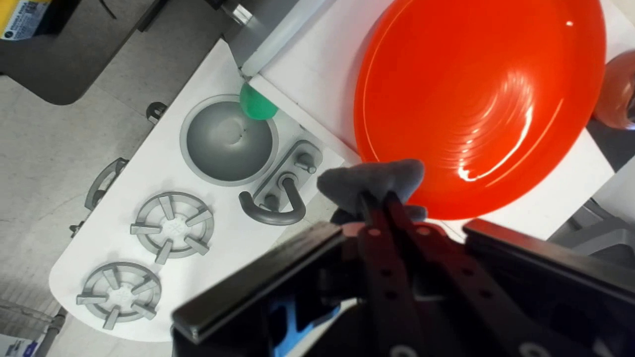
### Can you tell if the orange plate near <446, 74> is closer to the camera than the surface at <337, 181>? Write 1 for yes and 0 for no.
0

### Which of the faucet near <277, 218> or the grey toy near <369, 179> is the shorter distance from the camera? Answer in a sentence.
Between the faucet near <277, 218> and the grey toy near <369, 179>, the one more in the foreground is the grey toy.

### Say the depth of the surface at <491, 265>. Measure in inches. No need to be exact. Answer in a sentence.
The surface at <491, 265> lies at roughly 4 in from the camera.

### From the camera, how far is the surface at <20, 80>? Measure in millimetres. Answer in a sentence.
Along the camera's viewing axis, the surface at <20, 80> is 288 mm out.

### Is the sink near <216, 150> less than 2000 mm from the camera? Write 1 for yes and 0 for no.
1

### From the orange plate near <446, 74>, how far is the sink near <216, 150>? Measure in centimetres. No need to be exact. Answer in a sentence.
The orange plate near <446, 74> and the sink near <216, 150> are 47 cm apart.

